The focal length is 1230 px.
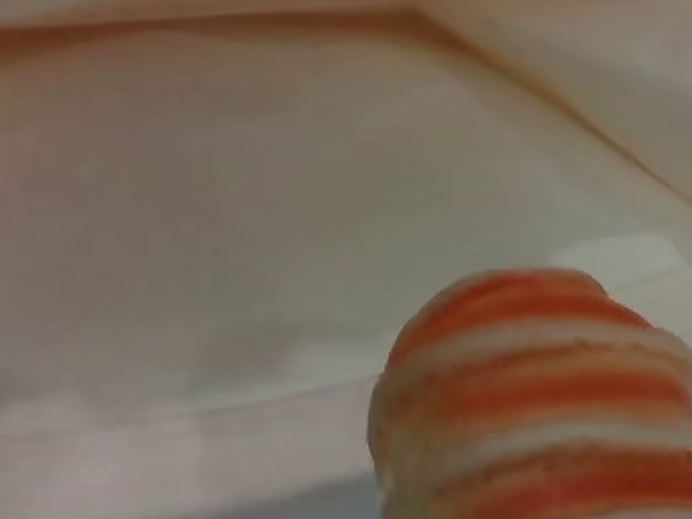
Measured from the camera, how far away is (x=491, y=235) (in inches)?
14.24

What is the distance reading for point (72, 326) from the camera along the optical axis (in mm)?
334

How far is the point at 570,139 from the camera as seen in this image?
0.372 metres

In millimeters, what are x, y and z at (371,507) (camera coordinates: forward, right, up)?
(348, 7, -70)

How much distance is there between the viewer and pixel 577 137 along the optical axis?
0.372 meters

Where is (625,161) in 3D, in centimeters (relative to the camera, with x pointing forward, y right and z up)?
(36.8, 8.4, 2.9)

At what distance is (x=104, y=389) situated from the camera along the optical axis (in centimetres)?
32.5

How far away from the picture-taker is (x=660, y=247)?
355mm

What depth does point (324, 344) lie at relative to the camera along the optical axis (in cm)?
34.3

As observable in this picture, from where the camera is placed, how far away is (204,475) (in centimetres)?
31.2

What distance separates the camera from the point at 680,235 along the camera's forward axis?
0.357 m

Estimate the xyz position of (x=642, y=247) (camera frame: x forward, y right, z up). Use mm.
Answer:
(356, 86, 4)
